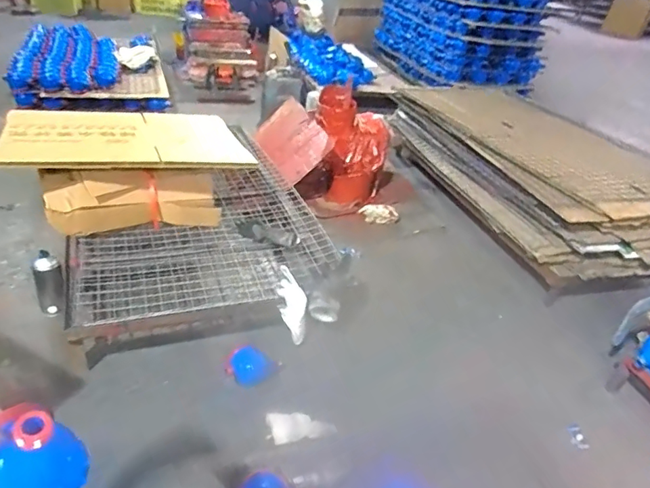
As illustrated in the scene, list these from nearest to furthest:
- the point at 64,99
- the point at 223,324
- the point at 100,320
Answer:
the point at 100,320 < the point at 223,324 < the point at 64,99

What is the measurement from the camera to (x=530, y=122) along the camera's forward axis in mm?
1964

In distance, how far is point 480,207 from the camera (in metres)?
1.796

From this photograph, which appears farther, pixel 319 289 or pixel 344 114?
pixel 344 114

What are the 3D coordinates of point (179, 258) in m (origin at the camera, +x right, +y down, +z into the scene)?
(-0.397, 0.040, 1.394)

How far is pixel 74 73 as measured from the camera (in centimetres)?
248.9

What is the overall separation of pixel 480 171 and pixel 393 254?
44.3cm

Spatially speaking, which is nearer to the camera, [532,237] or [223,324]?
[223,324]

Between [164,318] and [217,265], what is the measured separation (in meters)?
0.243

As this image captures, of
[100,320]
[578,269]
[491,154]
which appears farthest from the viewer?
[491,154]

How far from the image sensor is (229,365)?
116.3 cm

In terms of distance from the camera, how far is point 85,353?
4.027 ft

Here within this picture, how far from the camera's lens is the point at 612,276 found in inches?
61.36

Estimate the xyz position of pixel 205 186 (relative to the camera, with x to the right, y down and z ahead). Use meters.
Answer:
(-0.345, -0.165, 1.472)

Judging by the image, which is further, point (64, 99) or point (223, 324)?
point (64, 99)

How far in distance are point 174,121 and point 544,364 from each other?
133.9cm

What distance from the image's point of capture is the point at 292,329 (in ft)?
4.303

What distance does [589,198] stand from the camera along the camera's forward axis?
1.494 metres

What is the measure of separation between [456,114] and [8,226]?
1678 mm

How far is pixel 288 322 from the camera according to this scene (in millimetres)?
1286

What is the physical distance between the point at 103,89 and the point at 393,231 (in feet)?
5.543

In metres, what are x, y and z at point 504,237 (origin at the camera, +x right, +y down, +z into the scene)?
(0.594, -0.021, 1.691)

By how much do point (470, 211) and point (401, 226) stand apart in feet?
0.838
